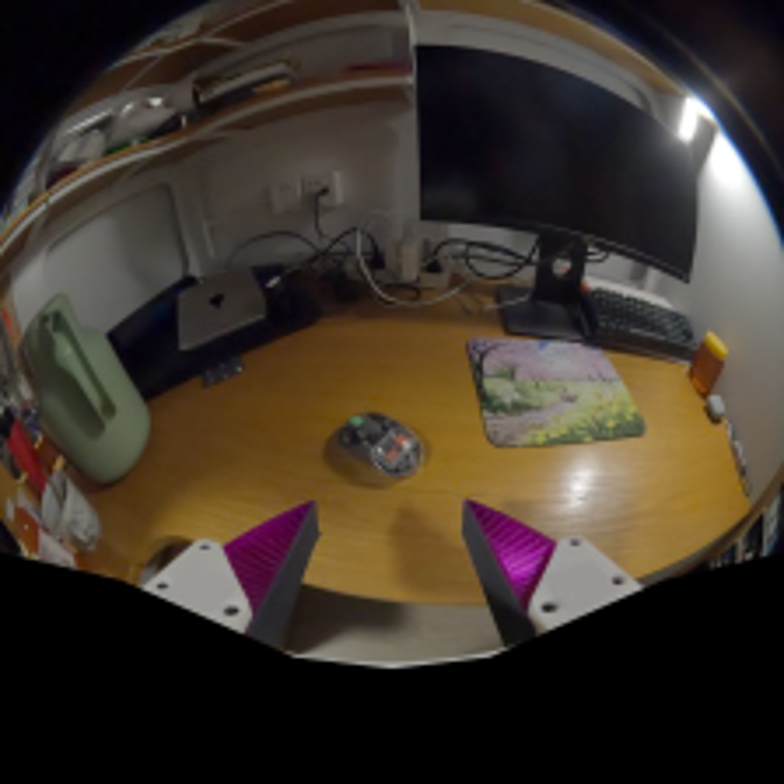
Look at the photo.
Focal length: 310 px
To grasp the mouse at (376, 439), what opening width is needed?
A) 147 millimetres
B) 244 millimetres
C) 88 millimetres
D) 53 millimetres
D
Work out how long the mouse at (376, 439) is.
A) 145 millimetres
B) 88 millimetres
B
